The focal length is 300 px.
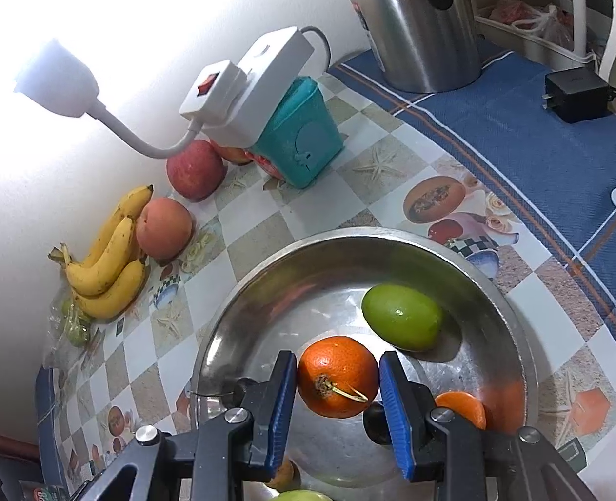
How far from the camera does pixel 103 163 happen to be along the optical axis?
1.193 feet

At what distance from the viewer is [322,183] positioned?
28.7 cm

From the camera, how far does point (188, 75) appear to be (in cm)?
33.7

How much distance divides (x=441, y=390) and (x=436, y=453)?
4.59 inches

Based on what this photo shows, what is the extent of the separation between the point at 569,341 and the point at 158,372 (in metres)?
0.373

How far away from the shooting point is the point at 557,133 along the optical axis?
0.192m

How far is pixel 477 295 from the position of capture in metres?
0.150

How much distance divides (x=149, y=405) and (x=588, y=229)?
0.450m

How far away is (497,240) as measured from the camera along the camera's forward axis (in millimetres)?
183

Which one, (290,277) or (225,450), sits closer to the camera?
(225,450)

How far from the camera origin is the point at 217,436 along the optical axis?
6.5 centimetres

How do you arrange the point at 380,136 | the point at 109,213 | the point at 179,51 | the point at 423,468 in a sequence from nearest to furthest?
the point at 423,468, the point at 380,136, the point at 179,51, the point at 109,213

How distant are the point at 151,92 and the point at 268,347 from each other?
36.7 centimetres

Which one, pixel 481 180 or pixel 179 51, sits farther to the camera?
pixel 179 51

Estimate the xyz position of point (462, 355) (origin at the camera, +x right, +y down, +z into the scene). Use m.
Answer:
(0.096, 0.065, 0.161)

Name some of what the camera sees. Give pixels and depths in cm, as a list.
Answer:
- green fruit [402,315]: 16.3 cm
- orange mandarin [338,377]: 11.0 cm

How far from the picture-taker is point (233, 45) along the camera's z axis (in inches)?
12.91

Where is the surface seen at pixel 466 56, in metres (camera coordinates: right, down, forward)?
(0.165, -0.221, 0.244)
